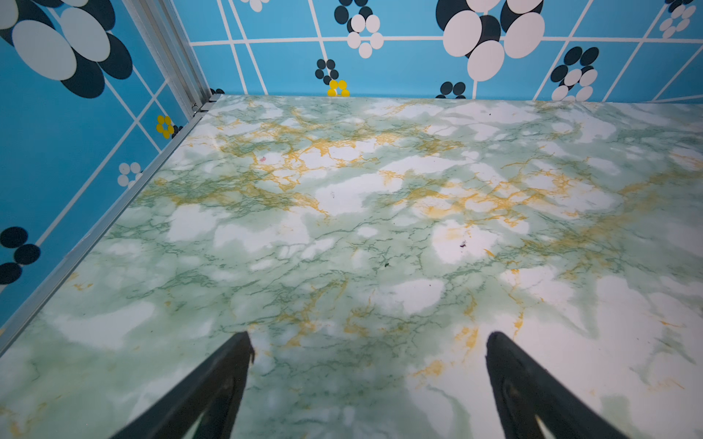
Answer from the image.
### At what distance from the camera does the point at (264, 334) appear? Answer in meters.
Approximately 0.168 m.

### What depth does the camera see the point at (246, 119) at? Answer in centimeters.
Maybe 34.2 cm.

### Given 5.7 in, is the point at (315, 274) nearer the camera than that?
no

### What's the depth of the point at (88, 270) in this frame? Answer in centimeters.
Roughly 19.5 cm from the viewpoint.

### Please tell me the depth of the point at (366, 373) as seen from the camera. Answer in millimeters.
The depth is 155 mm.

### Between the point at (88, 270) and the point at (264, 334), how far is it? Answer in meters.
The distance is about 0.157 m.

